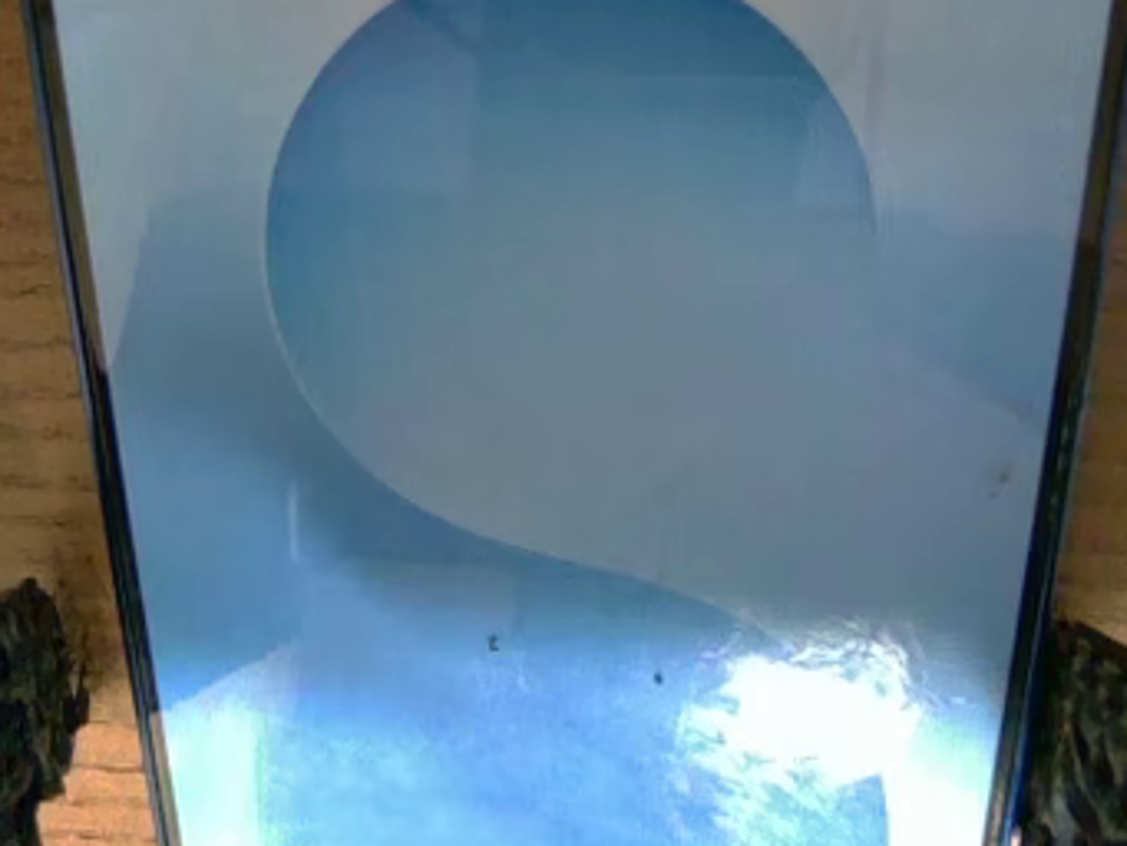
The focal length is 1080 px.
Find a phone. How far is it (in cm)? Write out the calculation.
Location: (583, 21)
Edges: (74, 300), (1092, 300)
Apparent span = 1092 - 74 = 1018 px
Actual span ~ 7.6 cm
Distance from the camera = focal length * actual span / apparent span = 1080 * 7.6 / 1018 = 8.1 cm
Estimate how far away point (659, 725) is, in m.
0.092
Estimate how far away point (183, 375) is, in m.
0.084
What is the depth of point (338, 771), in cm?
9.5
